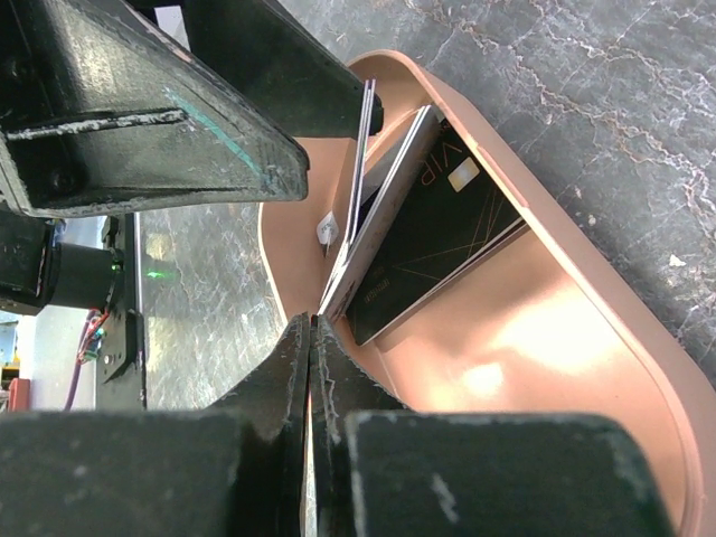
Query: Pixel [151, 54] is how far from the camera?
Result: 11.3 centimeters
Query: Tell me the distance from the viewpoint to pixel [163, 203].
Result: 13.1 centimeters
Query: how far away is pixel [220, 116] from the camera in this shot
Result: 11.8 centimeters
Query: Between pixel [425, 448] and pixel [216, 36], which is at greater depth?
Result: Pixel [216, 36]
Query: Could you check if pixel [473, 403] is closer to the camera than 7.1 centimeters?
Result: No
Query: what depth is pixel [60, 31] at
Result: 11.8 centimeters
